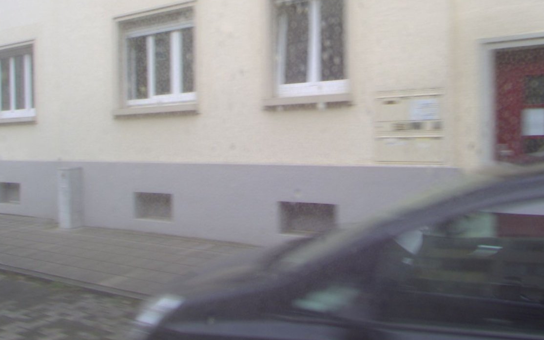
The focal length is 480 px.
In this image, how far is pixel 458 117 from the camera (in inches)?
202

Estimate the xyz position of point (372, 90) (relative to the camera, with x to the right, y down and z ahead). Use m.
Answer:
(1.17, -0.88, 5.51)

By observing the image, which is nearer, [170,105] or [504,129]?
[504,129]

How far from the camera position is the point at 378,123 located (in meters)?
5.50

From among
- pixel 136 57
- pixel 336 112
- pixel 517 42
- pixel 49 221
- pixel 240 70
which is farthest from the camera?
pixel 49 221

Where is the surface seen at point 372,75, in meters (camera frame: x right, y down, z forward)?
(1.17, -1.06, 5.50)

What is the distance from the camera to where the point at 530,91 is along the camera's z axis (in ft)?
16.1

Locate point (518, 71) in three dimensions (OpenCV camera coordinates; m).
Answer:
(2.61, -1.00, 4.96)

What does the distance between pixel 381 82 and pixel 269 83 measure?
155cm

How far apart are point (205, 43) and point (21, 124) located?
5.09m

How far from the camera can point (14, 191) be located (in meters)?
10.1

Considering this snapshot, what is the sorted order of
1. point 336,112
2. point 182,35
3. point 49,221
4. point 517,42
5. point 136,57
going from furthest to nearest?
point 49,221 > point 136,57 > point 182,35 > point 336,112 > point 517,42

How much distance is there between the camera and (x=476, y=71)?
503 cm

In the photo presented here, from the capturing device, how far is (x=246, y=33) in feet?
21.1

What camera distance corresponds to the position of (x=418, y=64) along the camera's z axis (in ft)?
17.1

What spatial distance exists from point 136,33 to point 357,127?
166 inches

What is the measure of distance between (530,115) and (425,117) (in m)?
1.07

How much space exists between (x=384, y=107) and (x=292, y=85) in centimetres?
258

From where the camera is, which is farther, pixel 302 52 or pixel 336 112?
pixel 302 52

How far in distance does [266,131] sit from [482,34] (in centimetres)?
281

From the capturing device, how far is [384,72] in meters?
5.44

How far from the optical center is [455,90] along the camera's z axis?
16.7 ft

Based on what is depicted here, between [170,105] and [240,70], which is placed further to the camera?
[170,105]
